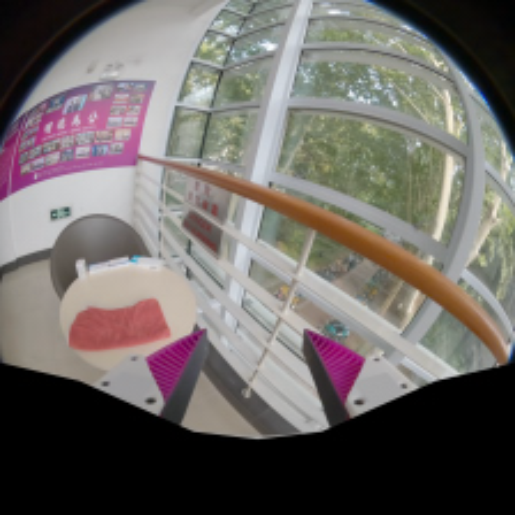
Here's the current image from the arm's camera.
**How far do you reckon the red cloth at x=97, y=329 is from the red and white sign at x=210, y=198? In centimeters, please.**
69.4 cm

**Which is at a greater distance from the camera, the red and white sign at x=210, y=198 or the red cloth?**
The red and white sign

